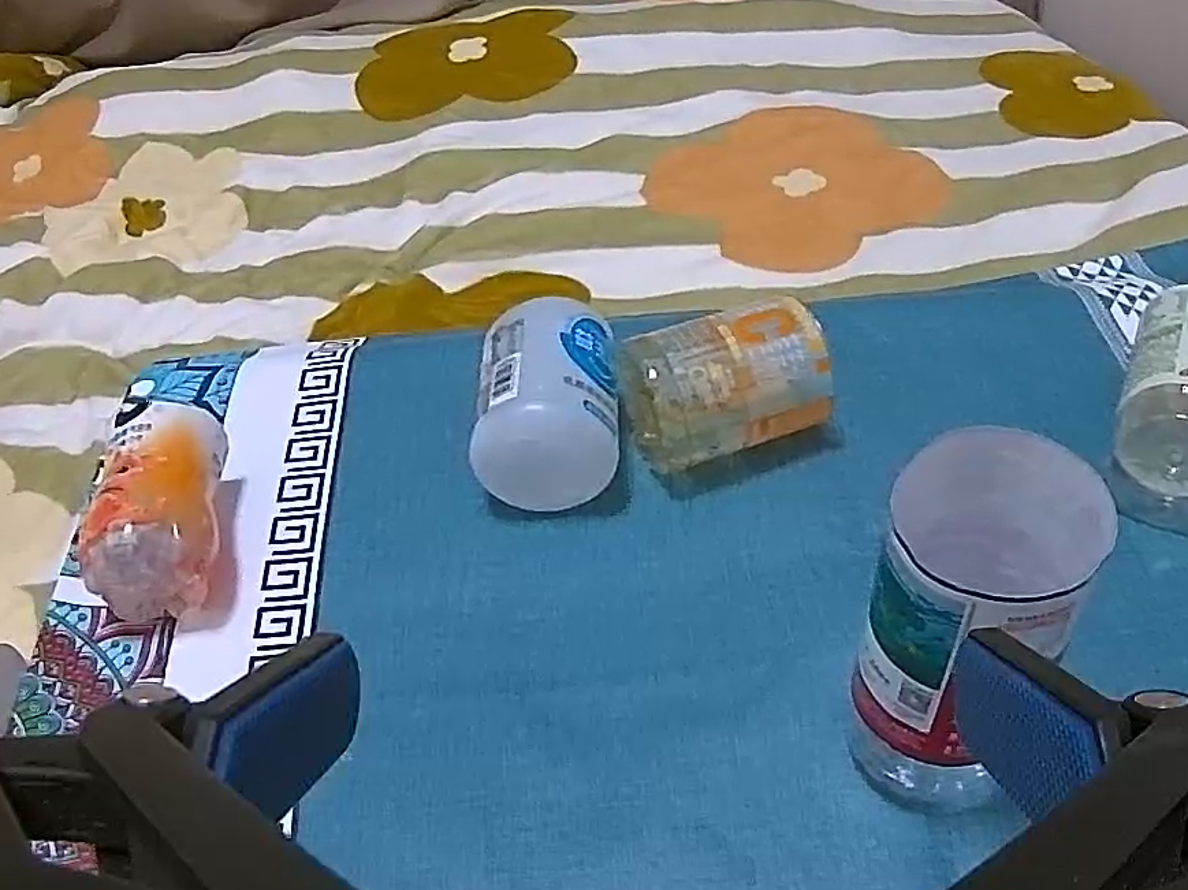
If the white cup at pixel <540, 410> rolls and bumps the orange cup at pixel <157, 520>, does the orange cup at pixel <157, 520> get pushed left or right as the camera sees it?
Left
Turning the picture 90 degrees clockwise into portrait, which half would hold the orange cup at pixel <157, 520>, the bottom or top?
Top
